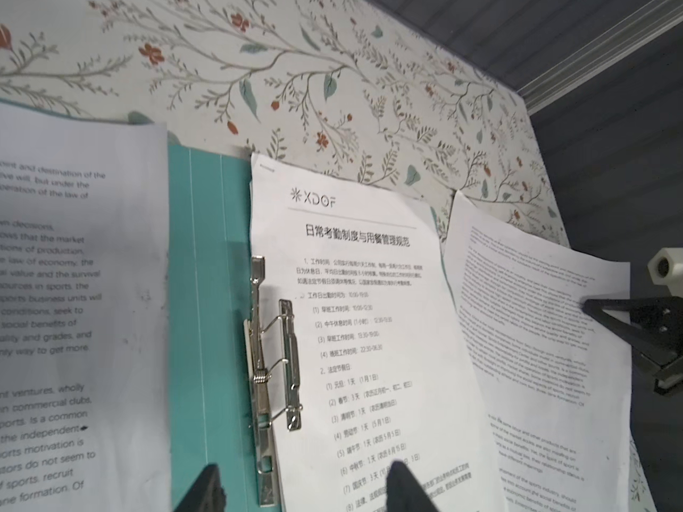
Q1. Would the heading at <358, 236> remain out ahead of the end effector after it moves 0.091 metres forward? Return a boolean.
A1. True

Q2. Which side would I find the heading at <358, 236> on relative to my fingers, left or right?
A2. right

